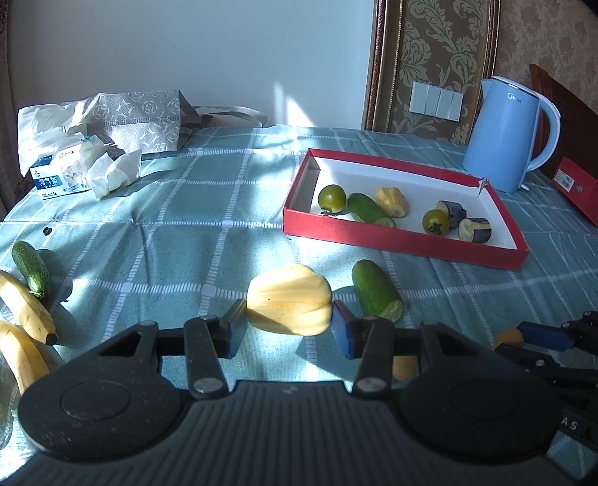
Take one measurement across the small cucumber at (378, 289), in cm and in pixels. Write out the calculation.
Physical size ≈ 3.3 cm
Edge pixels: (357, 299), (393, 284)
Size in pixels = √((393 - 357)² + (299 - 284)²) = 39 px
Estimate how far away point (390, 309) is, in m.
0.209
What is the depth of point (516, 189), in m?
0.462
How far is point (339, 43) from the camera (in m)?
0.608
